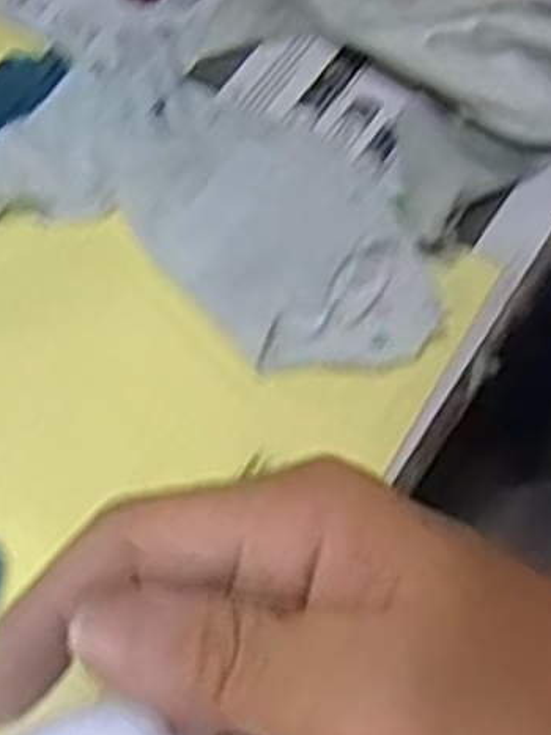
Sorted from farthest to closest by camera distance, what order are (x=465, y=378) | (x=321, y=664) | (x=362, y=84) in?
(x=362, y=84) → (x=465, y=378) → (x=321, y=664)

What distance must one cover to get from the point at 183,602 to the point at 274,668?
0.98 inches

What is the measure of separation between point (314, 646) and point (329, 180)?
204 mm

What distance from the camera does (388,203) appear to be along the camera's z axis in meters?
0.40

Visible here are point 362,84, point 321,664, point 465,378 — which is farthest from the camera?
point 362,84

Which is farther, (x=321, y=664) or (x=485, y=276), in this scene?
(x=485, y=276)

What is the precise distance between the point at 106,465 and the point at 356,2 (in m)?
0.18

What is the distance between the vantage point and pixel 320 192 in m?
0.40

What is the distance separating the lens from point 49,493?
0.36 metres

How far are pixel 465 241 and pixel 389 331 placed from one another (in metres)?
0.04

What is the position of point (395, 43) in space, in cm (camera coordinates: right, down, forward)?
(4.1, -11.0, 39.5)

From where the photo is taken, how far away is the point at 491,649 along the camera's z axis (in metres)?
0.25

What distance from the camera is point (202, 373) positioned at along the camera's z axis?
0.38 metres

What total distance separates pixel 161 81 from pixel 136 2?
6.9 cm

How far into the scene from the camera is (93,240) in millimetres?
396

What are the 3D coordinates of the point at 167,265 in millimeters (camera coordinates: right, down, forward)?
(-35, -33, 386)

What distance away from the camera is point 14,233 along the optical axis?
0.40 m

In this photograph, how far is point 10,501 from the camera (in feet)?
1.19

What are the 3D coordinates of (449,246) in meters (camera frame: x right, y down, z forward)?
(0.059, -0.041, 0.398)

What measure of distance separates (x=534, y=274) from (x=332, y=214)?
7.2 cm

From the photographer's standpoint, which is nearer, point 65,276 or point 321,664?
point 321,664

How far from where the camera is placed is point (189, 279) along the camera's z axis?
0.38 m
